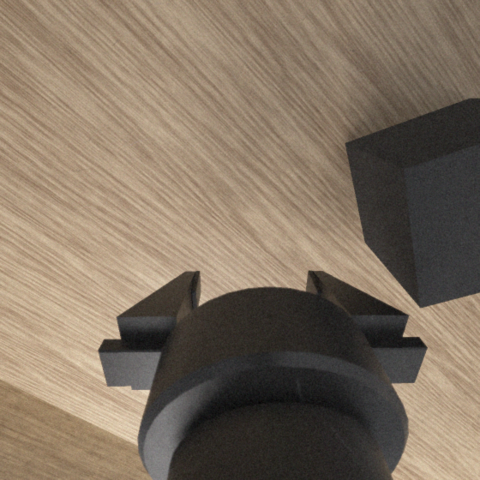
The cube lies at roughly one hundred two millimetres from the camera.
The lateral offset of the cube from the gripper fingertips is fifty-six millimetres to the right.
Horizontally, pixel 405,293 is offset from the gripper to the right.
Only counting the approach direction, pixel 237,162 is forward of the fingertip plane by thirty-three millimetres.
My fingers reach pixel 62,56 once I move eighty-nine millimetres to the left, one hundred two millimetres up and thirty-four millimetres forward.
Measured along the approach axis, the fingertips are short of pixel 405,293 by thirty-two millimetres.
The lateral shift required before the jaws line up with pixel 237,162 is eight millimetres to the left.
